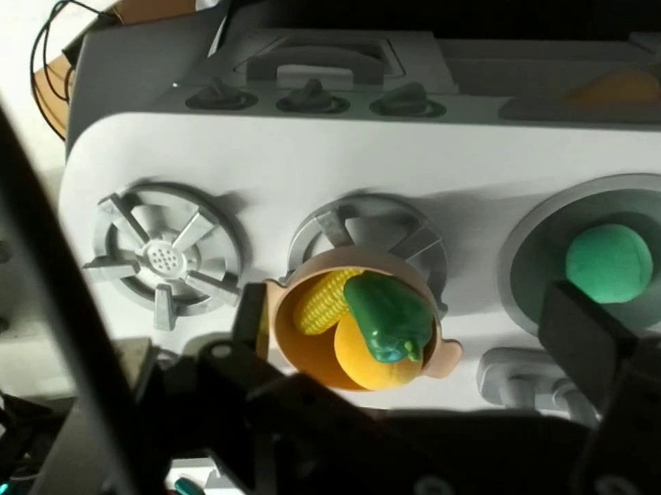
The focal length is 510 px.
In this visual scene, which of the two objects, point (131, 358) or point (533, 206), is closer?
point (131, 358)

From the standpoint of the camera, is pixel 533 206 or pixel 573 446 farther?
pixel 533 206

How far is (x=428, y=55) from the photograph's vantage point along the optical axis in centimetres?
58.9

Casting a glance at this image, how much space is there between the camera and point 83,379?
7.6 centimetres

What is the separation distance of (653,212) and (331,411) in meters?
0.375

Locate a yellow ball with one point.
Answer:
(368, 360)

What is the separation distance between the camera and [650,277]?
39.1cm

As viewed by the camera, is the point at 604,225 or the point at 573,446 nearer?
the point at 573,446

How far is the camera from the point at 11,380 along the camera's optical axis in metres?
1.945

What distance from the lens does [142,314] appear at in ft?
1.564

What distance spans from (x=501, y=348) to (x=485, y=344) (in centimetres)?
1.5

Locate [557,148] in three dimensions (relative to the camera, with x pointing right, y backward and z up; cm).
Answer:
(15.7, -35.4, 6.9)

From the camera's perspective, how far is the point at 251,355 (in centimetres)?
11.4

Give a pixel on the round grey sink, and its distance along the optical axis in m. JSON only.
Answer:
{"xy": [513, 240], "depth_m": 0.395}

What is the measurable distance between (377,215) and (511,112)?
0.396 feet

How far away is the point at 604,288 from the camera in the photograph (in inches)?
15.59

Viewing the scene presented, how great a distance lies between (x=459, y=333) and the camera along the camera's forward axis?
17.92 inches

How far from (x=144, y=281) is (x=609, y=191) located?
38.2 cm

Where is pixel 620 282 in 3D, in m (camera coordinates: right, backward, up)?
(0.220, -0.391, -0.027)
